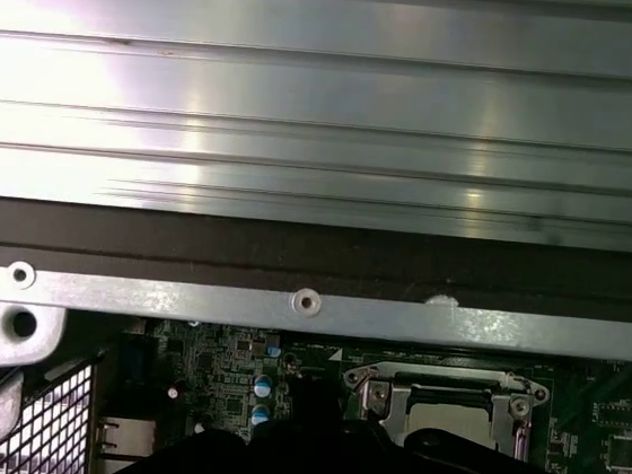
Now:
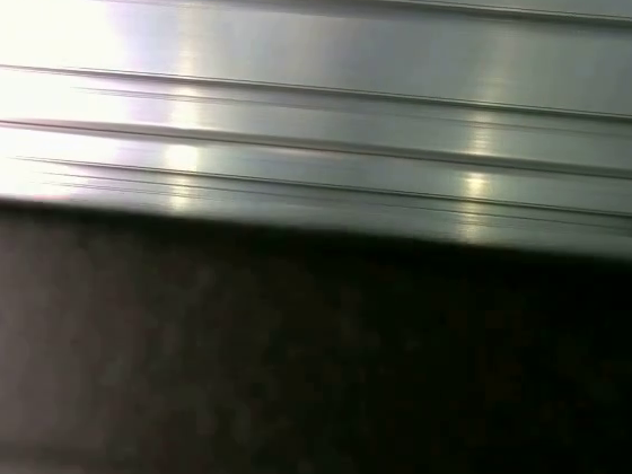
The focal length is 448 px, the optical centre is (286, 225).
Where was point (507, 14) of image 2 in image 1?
[614, 83]
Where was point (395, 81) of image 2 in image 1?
[531, 133]
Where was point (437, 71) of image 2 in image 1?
[562, 126]
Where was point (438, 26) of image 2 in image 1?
[562, 92]
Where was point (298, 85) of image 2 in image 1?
[459, 136]
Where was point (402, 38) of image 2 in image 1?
[536, 101]
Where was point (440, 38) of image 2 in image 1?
[564, 101]
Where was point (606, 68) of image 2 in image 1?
out of view
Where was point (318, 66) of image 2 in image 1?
[474, 121]
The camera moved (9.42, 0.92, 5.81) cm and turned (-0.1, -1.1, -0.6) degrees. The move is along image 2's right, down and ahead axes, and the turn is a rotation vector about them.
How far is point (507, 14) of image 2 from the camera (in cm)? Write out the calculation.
In image 1: (614, 83)
Lens distortion: small
With the camera's turn undone = (614, 83) rotated by (0.1, 1.1, 0.6) degrees = (629, 84)
Shift in x = 629 - 507 = 122 px
Pixels from centre = 629 - 286 = 343 px
Depth = (focal length · move right - pixels from centre · move ahead) / shift = (448 · 9.42 - 343 · 5.81) / 122 = (4220.16 - 1992.83) / 122 = 2227.33 / 122 = 18.3 cm
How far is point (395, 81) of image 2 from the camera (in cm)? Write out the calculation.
In image 1: (531, 133)
Lens distortion: small
With the camera's turn undone = (531, 133) rotated by (0.1, 1.1, 0.6) degrees = (543, 134)
Shift in x = 543 - 395 = 148 px
Pixels from centre = 543 - 286 = 257 px
Depth = (focal length · move right - pixels from centre · move ahead) / shift = (448 · 9.42 - 257 · 5.81) / 148 = (4220.16 - 1493.17) / 148 = 2726.99 / 148 = 18.4 cm
